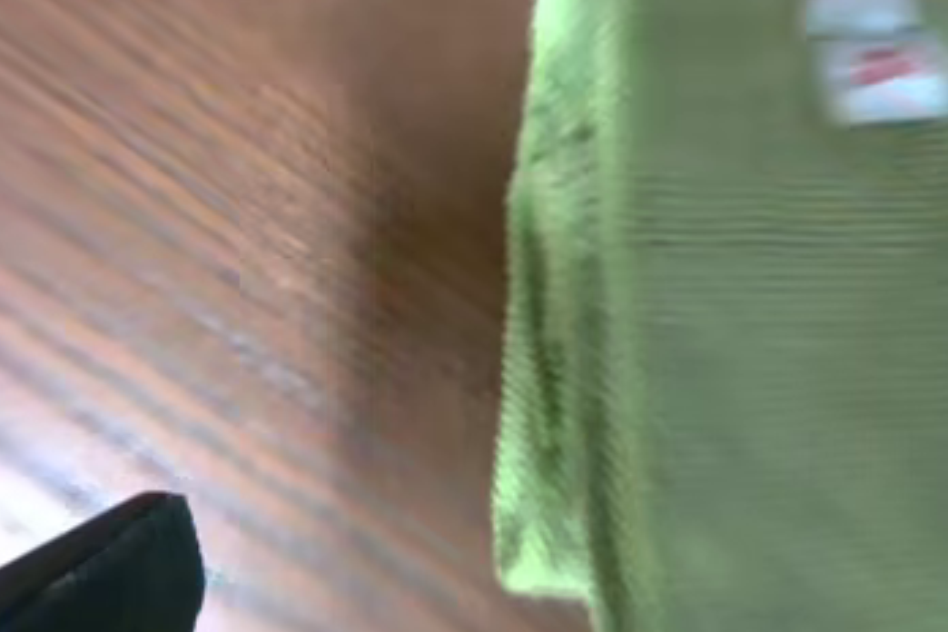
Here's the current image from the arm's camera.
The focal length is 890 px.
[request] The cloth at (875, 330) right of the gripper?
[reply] Yes
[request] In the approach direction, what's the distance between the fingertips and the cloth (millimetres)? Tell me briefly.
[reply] Something like 76 mm.
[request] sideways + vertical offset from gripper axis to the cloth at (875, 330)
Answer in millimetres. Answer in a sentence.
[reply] Shift 56 mm right and 22 mm down.
